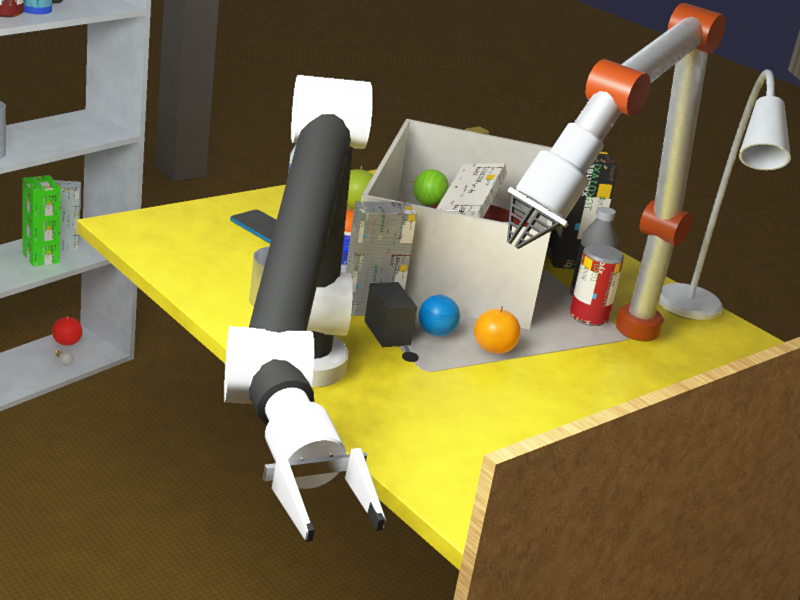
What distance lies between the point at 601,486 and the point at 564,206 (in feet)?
1.159

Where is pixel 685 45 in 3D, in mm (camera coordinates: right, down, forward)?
(386, -344, 1666)

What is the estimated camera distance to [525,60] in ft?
20.487

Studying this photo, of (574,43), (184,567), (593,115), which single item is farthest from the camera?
(574,43)

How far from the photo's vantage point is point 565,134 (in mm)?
1552

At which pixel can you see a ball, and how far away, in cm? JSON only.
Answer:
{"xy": [439, 315], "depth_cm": 187.9}

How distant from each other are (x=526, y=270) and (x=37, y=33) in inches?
164.24

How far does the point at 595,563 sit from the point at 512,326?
1.311ft

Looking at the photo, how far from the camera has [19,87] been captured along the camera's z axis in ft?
15.990

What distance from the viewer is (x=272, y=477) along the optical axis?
4.341ft

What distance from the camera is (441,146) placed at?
90.21 inches

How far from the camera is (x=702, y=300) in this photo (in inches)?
84.03

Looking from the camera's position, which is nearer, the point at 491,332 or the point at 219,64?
the point at 491,332

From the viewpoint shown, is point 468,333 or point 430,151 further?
point 430,151

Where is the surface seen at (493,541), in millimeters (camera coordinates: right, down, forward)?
(109, 281, 1437)

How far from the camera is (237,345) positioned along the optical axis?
142.9 centimetres

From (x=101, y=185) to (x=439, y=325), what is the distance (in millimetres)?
1470

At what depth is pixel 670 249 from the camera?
194.3 centimetres
